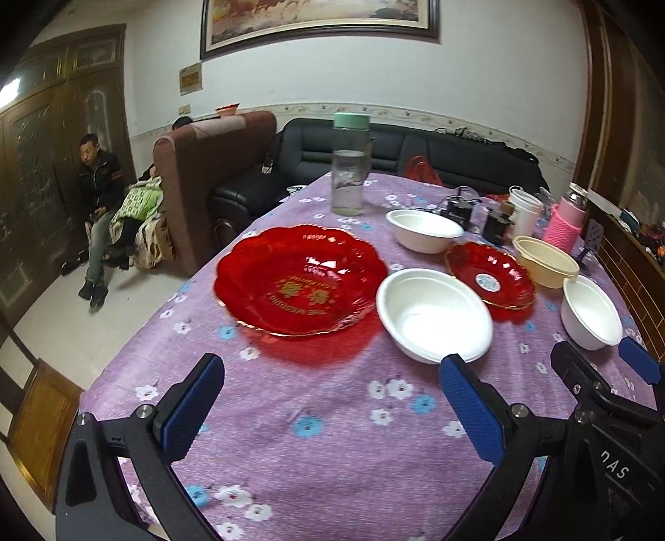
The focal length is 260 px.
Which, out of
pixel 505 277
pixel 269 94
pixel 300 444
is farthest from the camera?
pixel 269 94

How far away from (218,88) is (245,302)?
2.279 m

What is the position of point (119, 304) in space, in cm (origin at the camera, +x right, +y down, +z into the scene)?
(-143.0, 16.3, 127.8)

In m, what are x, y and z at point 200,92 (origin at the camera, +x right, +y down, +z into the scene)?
(-1.190, -1.692, 1.608)

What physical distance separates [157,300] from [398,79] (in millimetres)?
2130

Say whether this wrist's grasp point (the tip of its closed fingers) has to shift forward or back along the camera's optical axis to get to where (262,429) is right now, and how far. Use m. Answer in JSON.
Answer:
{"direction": "forward", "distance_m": 0.055}

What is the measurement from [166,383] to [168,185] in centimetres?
125.1

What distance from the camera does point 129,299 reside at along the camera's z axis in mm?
1325

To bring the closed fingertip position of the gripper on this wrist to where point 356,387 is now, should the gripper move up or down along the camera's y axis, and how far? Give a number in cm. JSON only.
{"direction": "down", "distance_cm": 6.6}

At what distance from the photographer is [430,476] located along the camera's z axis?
15.4 centimetres

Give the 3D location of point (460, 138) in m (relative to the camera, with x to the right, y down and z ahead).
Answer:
(0.822, -0.911, 1.306)

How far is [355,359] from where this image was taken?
24.9cm

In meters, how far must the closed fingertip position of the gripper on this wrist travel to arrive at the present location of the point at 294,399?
0.114

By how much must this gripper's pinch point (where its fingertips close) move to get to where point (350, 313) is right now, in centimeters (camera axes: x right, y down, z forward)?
(2.1, 0.3, 15.8)

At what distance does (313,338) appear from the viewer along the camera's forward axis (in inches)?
10.59

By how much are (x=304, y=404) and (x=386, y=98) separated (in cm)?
182.9

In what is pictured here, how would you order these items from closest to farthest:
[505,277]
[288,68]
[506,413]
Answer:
[506,413] → [505,277] → [288,68]

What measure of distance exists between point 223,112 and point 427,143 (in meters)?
1.265

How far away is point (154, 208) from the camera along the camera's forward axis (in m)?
1.369

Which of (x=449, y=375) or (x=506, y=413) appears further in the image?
(x=449, y=375)

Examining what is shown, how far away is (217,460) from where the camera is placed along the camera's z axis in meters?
0.154

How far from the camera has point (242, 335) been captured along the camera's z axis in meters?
0.267

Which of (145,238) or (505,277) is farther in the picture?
(145,238)

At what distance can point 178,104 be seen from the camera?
1712 millimetres

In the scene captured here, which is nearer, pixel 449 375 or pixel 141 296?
pixel 449 375

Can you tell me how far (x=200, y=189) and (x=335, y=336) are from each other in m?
1.297

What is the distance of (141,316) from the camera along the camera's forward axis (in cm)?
122.5
